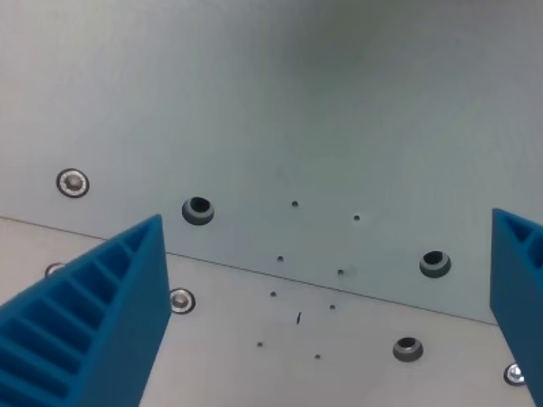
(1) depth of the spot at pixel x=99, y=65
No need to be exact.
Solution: 42 centimetres
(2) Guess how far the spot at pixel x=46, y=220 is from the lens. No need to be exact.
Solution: 46 centimetres
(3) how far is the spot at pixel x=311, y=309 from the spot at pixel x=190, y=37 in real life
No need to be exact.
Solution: 17 centimetres
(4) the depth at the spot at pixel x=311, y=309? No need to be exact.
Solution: 48 centimetres
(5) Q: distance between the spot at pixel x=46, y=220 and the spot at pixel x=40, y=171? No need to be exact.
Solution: 3 centimetres
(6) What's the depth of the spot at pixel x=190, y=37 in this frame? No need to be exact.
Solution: 42 centimetres
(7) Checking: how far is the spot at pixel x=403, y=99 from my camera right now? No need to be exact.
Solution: 43 centimetres
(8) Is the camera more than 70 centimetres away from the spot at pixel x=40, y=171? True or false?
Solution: false
